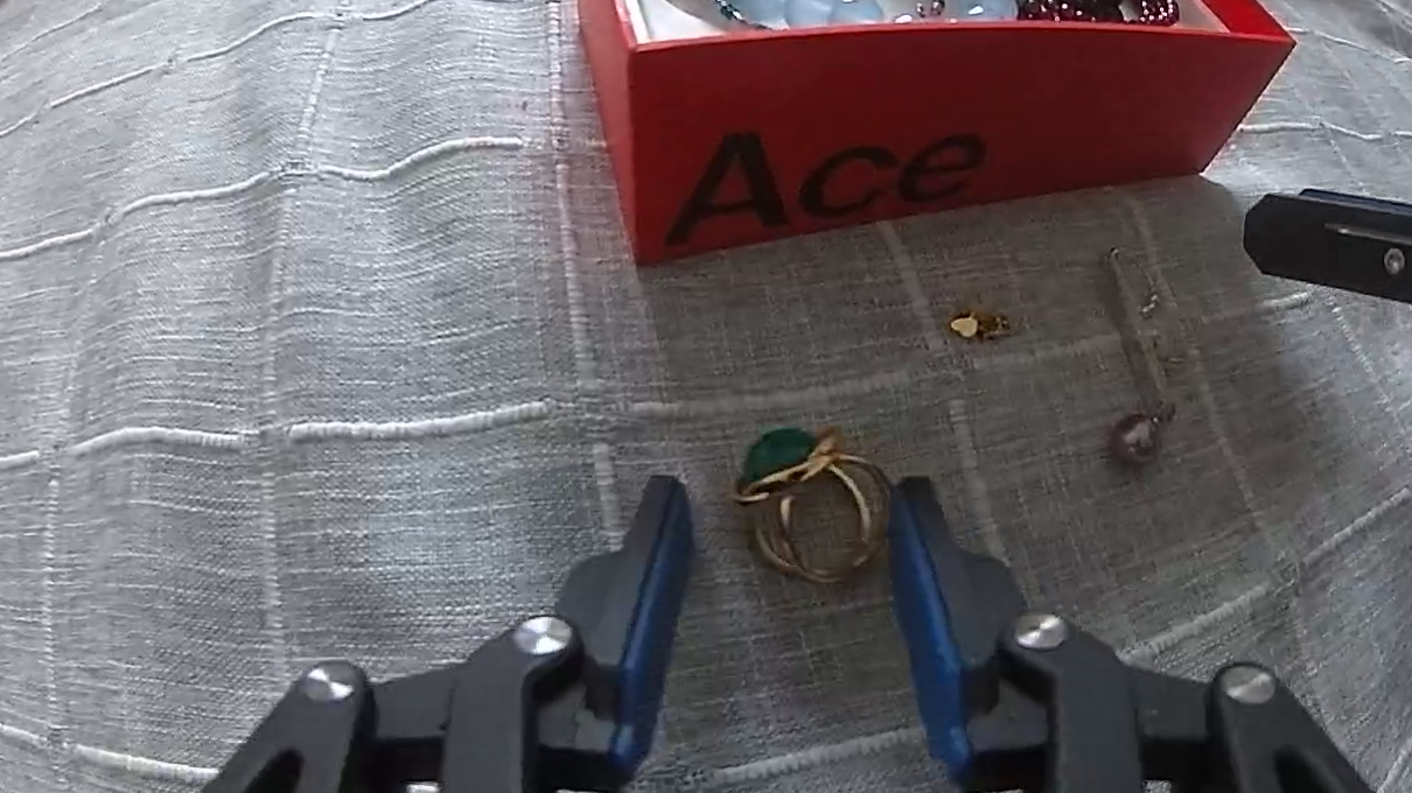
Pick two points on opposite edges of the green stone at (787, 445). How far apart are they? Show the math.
Real span ~ 1.4 cm
Edge pixels: (742, 464), (813, 435)
Span in the image = sqrt((813 - 742)**2 + (464 - 435)**2) = 77 px
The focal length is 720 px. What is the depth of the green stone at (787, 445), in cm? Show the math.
Distance = focal length * real span / span in the image = 720 * 1.4 / 77 = 13.1 cm
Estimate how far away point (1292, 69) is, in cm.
24.9
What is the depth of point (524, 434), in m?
0.126
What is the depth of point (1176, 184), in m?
0.189
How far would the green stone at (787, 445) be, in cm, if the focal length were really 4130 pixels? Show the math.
Distance = focal length * real span / span in the image = 4130 * 1.4 / 77 = 75.1 cm
